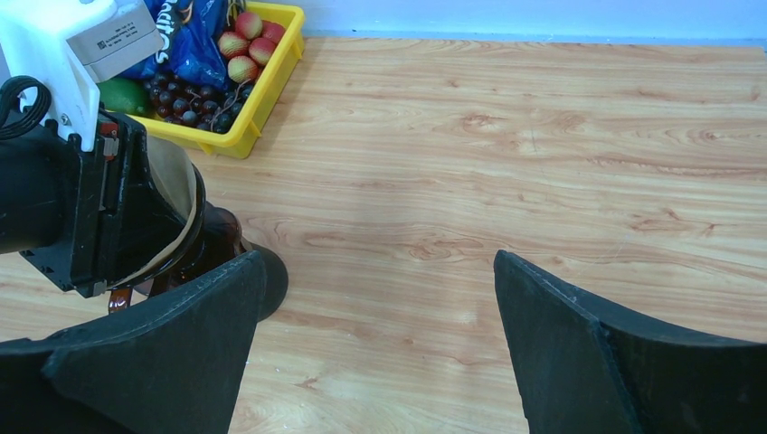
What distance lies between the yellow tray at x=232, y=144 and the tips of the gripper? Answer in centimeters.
38.6
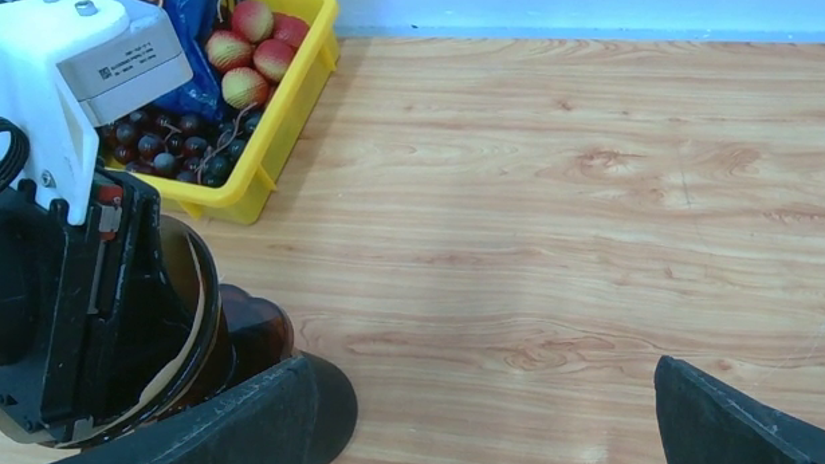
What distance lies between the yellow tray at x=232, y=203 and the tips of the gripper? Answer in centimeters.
38.5
